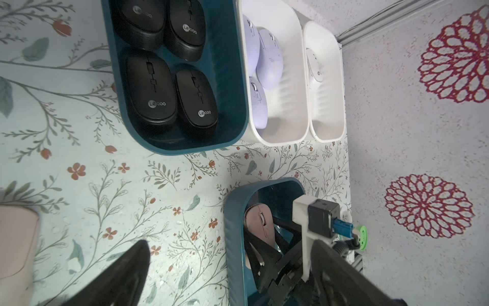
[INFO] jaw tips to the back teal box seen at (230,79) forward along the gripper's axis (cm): 22
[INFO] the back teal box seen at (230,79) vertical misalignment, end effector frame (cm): up 6
